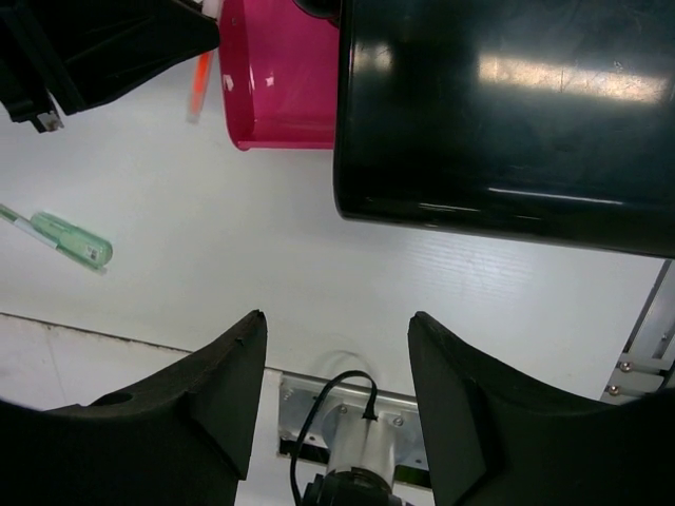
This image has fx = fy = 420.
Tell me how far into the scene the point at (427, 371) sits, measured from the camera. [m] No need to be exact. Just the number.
0.12
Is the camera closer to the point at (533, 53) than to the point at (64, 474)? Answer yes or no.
no
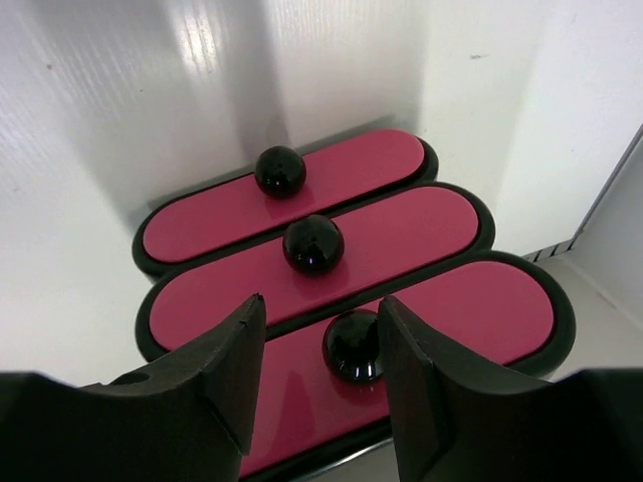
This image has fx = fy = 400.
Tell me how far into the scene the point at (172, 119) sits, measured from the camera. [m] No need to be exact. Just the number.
0.22
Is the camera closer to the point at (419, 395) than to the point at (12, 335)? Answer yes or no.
yes
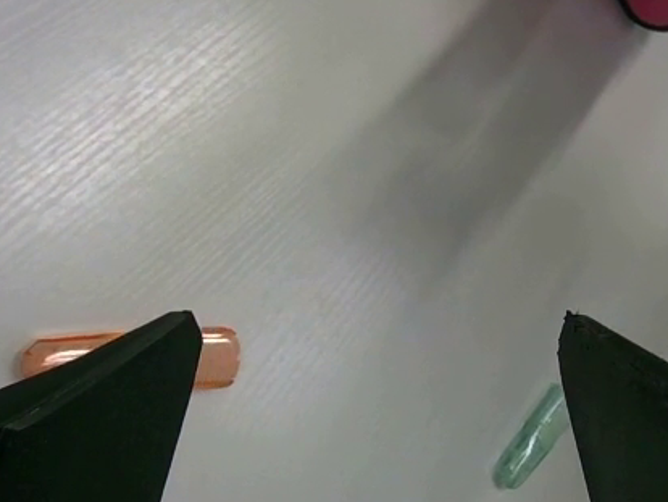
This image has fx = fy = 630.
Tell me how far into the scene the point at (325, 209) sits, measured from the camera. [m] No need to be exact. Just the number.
0.33
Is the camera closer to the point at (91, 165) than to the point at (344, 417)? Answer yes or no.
yes
